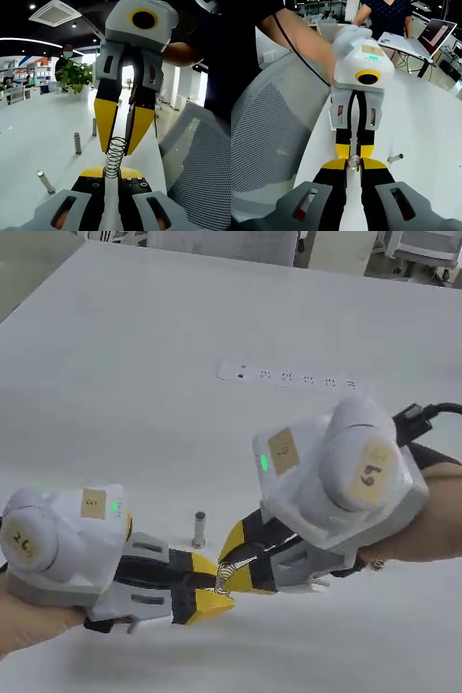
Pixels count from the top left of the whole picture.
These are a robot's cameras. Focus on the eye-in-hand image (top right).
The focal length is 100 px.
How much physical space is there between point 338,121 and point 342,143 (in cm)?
3.2

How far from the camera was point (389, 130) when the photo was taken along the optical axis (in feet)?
0.881

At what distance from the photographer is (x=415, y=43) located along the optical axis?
394mm

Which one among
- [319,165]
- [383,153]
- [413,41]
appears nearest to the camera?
[319,165]

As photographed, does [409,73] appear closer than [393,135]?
No

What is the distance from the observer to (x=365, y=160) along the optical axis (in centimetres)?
10.2

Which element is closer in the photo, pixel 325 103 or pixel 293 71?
pixel 293 71

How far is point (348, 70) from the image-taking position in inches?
3.97

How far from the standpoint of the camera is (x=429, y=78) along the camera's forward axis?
1819 millimetres

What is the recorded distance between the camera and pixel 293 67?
0.210 meters

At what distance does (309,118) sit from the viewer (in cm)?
27.8

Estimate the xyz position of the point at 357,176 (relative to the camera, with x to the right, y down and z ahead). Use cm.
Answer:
(2.5, 13.7, 20.2)

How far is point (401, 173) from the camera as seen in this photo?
0.661 feet

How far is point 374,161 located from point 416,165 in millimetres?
218

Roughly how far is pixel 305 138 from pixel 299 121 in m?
0.050

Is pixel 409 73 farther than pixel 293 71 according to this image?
Yes

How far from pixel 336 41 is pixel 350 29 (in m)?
0.022

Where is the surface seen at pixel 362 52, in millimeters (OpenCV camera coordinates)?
(15, -61, 86)

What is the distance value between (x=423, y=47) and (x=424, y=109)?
0.345 meters

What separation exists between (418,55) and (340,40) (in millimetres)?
406

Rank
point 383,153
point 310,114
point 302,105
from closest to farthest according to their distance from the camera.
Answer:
point 383,153
point 302,105
point 310,114

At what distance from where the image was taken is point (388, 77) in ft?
0.330

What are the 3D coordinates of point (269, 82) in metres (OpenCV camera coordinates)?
(-0.164, -0.068, 0.166)
